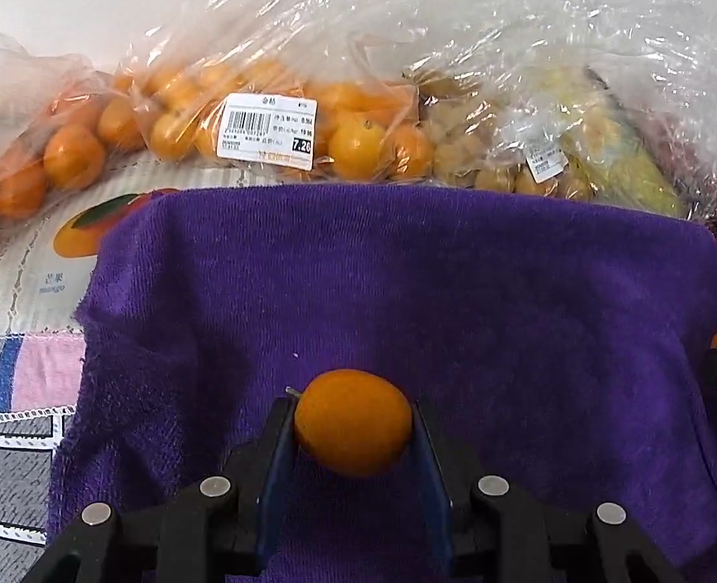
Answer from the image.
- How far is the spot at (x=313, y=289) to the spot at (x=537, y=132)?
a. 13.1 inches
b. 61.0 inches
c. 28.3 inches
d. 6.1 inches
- d
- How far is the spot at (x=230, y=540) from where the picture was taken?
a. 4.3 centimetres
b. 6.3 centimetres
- b
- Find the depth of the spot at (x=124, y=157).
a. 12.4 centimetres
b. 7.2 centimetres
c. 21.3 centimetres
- c
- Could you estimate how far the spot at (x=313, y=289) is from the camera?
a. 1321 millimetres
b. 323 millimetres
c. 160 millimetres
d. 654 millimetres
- c
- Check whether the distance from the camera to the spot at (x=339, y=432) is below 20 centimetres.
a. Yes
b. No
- a
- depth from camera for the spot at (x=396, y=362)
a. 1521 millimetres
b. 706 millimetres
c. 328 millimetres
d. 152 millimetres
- d
